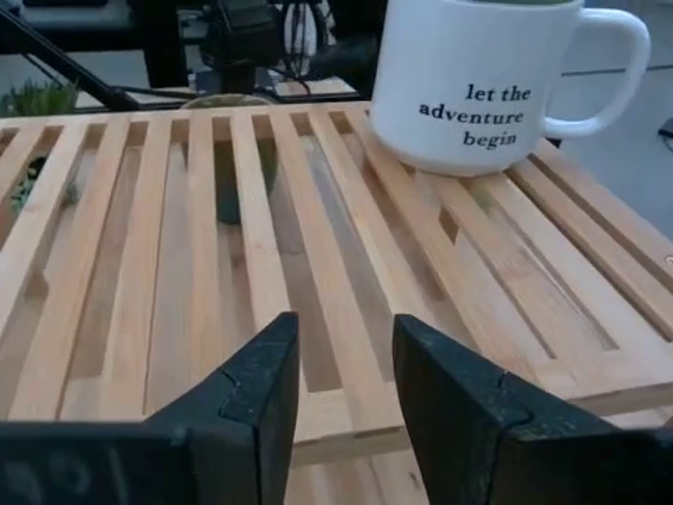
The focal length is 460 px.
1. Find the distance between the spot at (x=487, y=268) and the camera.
Depth: 8.5in.
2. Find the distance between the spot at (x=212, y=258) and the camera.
Depth: 8.1in.
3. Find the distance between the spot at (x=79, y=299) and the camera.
Depth: 7.1in.
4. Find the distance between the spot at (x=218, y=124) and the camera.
Depth: 12.5in.
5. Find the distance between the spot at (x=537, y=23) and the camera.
Depth: 8.2in.
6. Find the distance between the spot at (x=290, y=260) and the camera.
Depth: 8.5in.
